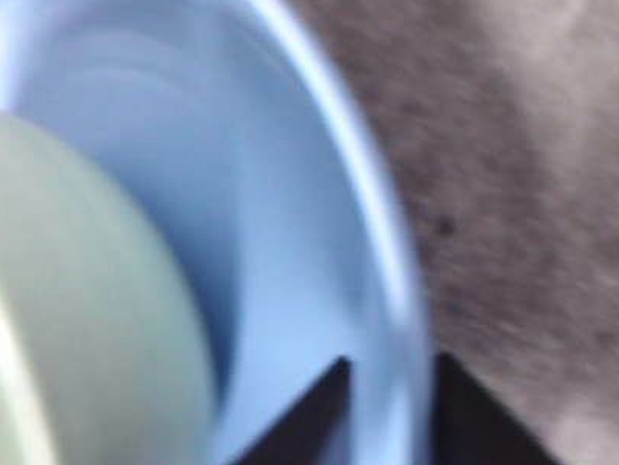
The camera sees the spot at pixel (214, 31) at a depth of 137 mm.
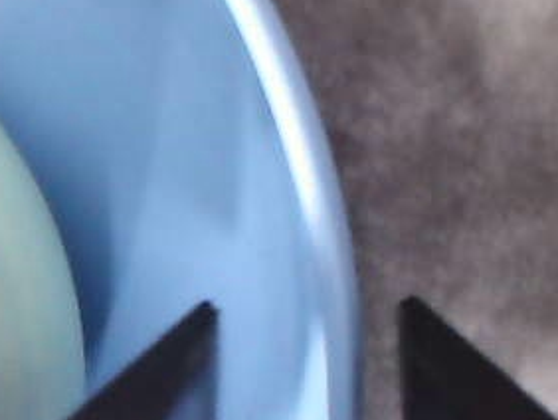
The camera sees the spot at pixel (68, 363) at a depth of 129 mm.
